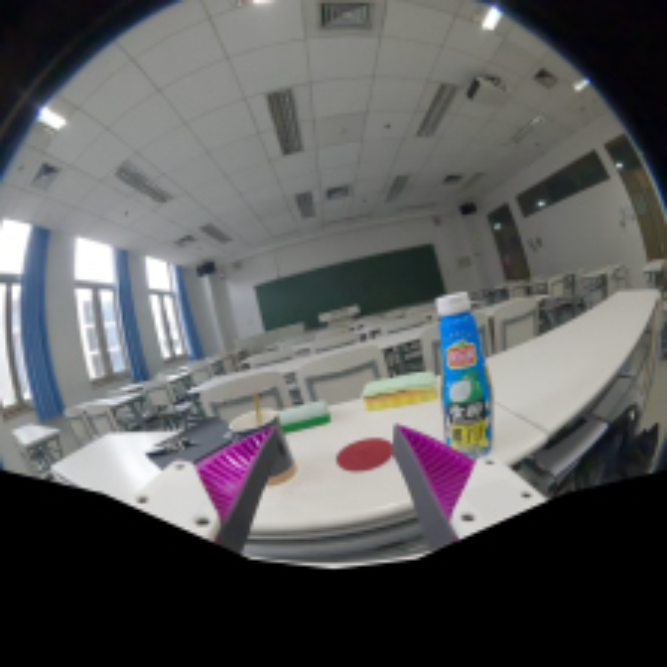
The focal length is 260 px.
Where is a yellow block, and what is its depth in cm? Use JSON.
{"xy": [397, 394], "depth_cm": 50.5}
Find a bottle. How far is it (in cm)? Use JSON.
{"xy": [460, 373], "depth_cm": 25.4}
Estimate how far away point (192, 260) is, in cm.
518.3
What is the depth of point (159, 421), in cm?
244.9
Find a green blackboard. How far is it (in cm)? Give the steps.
Pixel: (343, 290)
Edges: (259, 309), (440, 270)
Size in the image = sqrt((440 - 259)**2 + (309 - 270)**2) = 185 px
True size ~ 448.4 cm
Distance = focal length * true size / size in the image = 260 * 448.4 / 185 = 630.2 cm
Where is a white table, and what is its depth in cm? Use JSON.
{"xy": [329, 501], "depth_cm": 26.3}
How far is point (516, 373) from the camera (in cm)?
44.6
